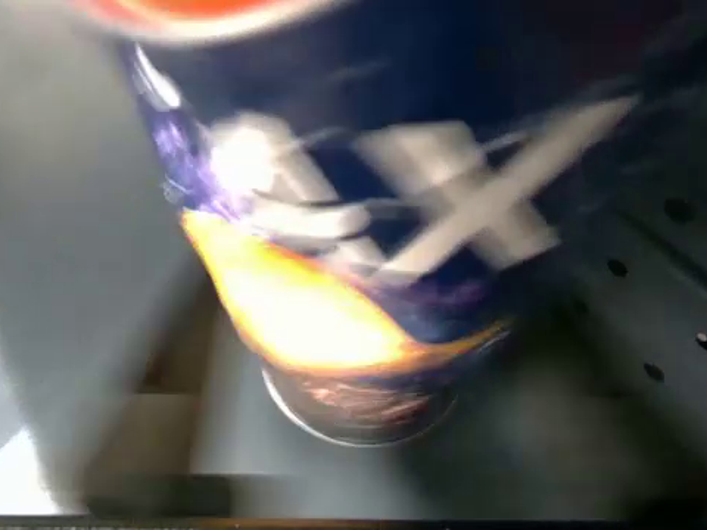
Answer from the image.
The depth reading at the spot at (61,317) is 17.9 cm.
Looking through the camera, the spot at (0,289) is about 18.4 cm away.
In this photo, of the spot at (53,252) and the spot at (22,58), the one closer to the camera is the spot at (53,252).
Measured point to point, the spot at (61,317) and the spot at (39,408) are 3.5 cm apart.
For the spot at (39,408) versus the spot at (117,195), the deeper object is the spot at (117,195).
